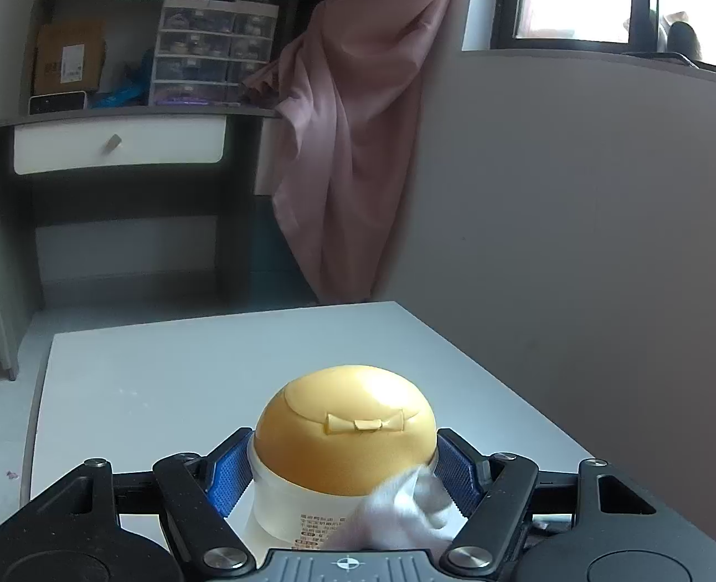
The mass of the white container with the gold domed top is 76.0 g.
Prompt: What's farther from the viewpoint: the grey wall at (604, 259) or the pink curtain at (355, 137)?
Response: the pink curtain

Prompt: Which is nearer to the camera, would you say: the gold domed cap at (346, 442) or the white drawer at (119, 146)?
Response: the gold domed cap

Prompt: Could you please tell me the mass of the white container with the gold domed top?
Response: The container's mass is 76.0 g.

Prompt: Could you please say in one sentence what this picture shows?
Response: A black gripper with blue pads is around a white container with a gold domed top, above a pale flat surface in a room.

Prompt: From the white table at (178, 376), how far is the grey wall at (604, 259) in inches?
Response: around 33.8 inches

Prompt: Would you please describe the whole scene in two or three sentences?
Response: In the foreground, a black gripper with blue pads is positioned around a white container with a gold domed top decorated with a bow, and a crumpled white material is beside it. Behind it are a pale flat surface and a desk with a white drawer, with a cardboard box and a clear drawer organiser on top. A pink curtain hangs near a plain grey wall, and part of a window is visible at the upper right.

